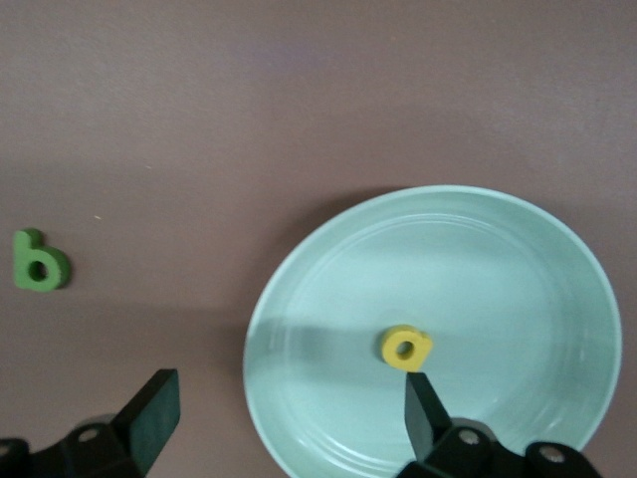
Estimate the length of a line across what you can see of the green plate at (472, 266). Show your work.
True size ≈ 18.9 cm
Edges: (245, 356), (614, 301)
Size in the image = √((614 − 245)² + (356 − 301)²) = 373 px
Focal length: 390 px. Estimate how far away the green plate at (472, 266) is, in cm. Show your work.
Distance = focal length × true size ÷ size in the image = 390 × 18.9 ÷ 373 = 19.8 cm
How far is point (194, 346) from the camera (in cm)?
22.4
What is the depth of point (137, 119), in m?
0.194
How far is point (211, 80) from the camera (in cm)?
19.0
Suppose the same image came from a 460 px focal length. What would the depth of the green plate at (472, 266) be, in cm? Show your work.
Distance = focal length × true size ÷ size in the image = 460 × 18.9 ÷ 373 = 23.3 cm
